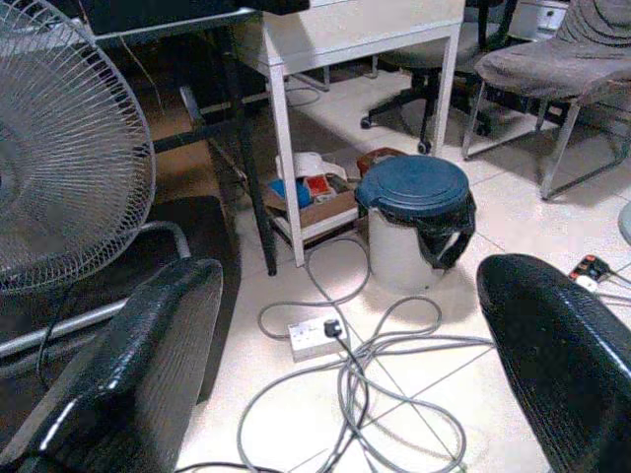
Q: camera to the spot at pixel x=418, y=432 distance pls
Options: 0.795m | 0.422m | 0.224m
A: 0.795m
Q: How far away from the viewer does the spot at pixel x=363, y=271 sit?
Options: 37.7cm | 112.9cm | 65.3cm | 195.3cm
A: 112.9cm
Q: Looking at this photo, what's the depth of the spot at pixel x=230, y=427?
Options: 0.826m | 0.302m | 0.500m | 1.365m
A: 0.826m
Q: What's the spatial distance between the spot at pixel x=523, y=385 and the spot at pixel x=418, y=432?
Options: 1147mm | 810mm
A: 810mm
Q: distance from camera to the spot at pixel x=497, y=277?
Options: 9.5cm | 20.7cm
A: 9.5cm
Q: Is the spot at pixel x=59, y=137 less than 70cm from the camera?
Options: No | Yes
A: Yes
